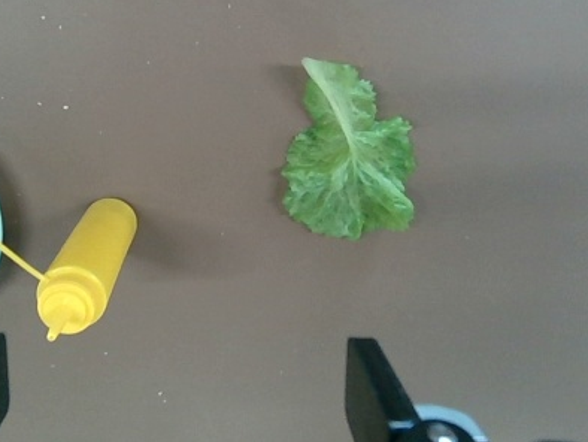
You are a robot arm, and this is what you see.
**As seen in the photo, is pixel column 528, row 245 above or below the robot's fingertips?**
Pixel column 528, row 245 appears above the robot's fingertips in the photo.

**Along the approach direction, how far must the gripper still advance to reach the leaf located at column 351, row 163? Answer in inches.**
That'd be 12.6 inches.

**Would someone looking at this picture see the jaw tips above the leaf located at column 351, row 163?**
No.

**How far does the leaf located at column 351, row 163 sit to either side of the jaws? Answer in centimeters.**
12.3 centimeters to the right.

